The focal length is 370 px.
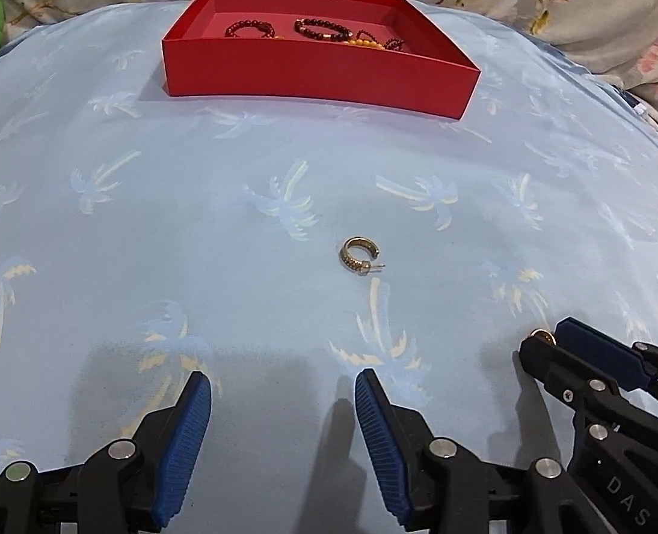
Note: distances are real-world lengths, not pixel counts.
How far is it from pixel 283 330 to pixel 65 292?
0.328 ft

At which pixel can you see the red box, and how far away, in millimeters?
(316, 83), 252 millimeters

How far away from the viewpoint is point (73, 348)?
121 millimetres

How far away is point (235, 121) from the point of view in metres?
0.22

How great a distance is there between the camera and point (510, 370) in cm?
15.0

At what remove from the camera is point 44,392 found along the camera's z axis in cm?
10.7

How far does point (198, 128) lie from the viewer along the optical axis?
215 mm

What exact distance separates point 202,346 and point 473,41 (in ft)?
1.74

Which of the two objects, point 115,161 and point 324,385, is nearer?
point 324,385

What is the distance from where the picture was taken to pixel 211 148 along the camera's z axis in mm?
204

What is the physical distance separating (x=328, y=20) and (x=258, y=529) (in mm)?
503

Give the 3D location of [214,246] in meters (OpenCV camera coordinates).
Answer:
(-0.052, -0.010, 0.163)

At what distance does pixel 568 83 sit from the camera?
0.47m

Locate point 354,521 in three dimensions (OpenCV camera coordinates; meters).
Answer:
(0.012, 0.087, 0.105)

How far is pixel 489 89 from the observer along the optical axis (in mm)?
349

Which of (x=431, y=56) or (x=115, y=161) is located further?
(x=431, y=56)

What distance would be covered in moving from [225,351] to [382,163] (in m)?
0.15

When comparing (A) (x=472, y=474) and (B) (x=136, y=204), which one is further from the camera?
(B) (x=136, y=204)
